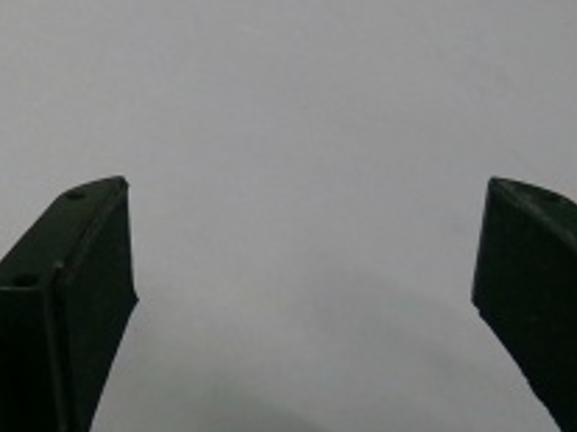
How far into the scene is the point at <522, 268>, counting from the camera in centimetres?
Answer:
9.0
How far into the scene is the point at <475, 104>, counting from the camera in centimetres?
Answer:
21.4
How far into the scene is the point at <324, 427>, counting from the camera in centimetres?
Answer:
12.3
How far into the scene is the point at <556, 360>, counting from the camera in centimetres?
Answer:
8.3
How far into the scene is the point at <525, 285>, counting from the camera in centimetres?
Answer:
9.0
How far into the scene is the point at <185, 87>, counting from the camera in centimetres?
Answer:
19.1
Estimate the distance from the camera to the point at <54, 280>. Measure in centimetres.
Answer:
6.8
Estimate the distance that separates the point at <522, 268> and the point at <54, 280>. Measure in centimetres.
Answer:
6.5
